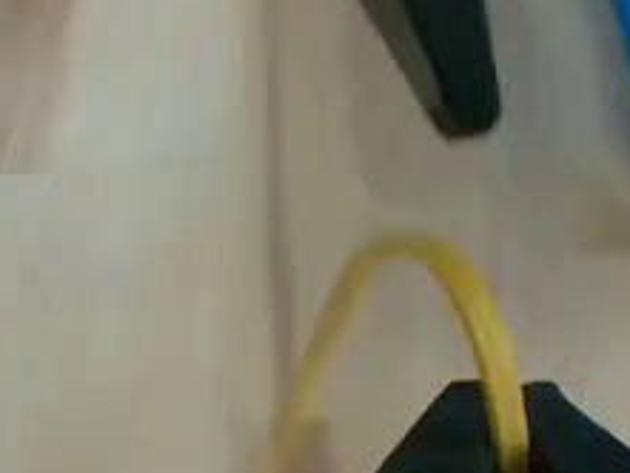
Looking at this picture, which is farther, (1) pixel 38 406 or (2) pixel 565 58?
(2) pixel 565 58

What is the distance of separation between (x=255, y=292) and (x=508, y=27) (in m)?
0.123

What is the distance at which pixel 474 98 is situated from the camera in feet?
0.254

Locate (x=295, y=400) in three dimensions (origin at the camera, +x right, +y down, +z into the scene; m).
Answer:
(-0.004, 0.038, 0.213)

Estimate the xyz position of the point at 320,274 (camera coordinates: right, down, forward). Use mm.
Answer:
(2, 10, 232)

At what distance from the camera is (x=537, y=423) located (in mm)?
90

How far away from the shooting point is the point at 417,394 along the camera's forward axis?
0.710 feet

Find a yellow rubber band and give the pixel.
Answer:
(409, 306)

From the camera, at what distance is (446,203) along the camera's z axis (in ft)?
0.811

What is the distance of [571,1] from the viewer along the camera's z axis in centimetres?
29.6

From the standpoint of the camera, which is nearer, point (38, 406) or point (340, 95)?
point (38, 406)

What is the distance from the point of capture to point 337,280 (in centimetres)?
23.0

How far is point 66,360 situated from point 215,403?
0.113ft

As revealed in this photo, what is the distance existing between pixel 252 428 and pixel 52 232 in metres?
0.069

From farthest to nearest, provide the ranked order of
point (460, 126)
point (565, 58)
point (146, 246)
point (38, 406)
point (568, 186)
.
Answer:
point (565, 58) → point (568, 186) → point (146, 246) → point (38, 406) → point (460, 126)

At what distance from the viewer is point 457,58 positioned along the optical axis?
7.7cm

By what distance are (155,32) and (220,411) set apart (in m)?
0.115

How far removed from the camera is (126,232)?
233mm
